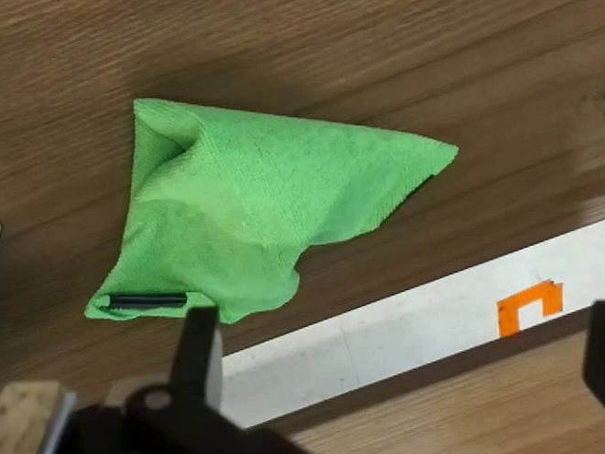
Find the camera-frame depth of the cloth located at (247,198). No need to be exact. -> 386 mm
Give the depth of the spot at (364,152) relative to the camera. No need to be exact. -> 396 mm
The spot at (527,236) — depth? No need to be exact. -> 488 mm
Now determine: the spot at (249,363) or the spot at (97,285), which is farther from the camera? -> The spot at (249,363)
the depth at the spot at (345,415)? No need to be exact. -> 403 mm
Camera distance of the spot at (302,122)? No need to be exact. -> 386 mm
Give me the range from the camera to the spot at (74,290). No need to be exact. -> 443 mm
